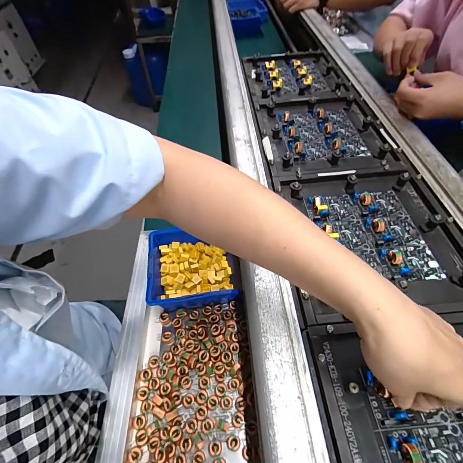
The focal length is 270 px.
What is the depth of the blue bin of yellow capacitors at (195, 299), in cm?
39.8
